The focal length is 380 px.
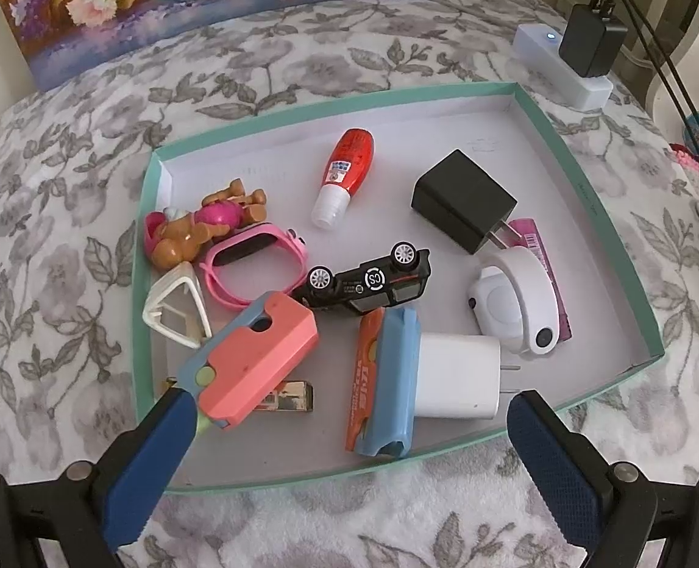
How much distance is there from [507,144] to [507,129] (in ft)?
0.056

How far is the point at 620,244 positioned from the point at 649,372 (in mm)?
87

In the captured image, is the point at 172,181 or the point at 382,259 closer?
the point at 382,259

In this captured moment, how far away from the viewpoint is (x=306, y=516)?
16.8 centimetres

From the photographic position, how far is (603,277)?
206 mm

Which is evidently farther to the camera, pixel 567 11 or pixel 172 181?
pixel 567 11

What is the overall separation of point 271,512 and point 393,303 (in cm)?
12.9

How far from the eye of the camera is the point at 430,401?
16.3 cm

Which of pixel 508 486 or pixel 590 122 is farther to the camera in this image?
pixel 590 122

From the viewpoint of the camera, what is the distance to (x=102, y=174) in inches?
10.84

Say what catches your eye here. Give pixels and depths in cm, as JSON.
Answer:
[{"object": "white plug-in charger cube", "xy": [458, 376], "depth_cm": 16.6}, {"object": "pink-and-blue plastic block toy", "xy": [257, 358], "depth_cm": 16.1}, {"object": "blue-and-orange plastic case", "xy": [385, 383], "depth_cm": 15.7}]

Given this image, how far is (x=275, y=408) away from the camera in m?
0.172

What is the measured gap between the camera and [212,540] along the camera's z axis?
16.2cm

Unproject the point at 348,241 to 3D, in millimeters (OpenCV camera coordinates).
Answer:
(0, -26, 228)

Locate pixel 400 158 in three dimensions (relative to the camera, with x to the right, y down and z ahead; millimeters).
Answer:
(36, -88, 252)

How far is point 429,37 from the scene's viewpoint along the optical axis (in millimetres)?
324

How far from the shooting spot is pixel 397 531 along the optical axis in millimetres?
162

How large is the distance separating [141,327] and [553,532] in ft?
0.865
